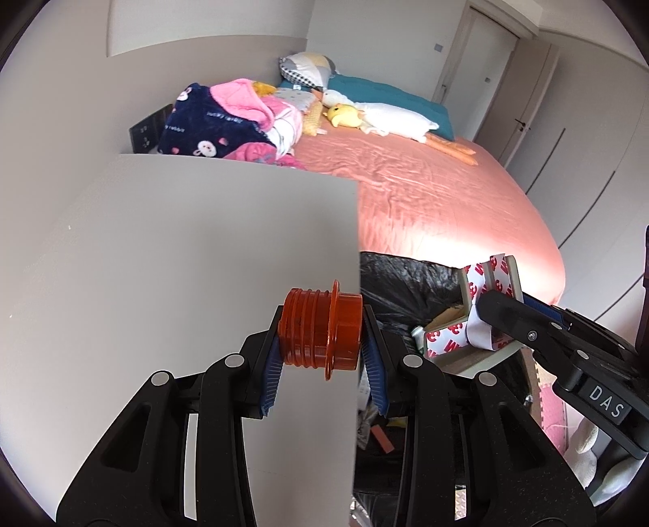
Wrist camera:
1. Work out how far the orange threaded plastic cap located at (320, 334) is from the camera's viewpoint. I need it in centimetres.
Roughly 9.0 cm.
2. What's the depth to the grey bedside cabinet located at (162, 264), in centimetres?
Roughly 23.4 cm.
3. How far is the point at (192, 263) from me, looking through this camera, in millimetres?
Roughly 244 mm.
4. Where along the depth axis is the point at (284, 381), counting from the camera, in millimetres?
Roughly 191 mm.
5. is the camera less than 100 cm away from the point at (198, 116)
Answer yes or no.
Yes.
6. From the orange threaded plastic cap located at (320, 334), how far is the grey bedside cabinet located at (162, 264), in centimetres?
Roughly 23.1 cm.
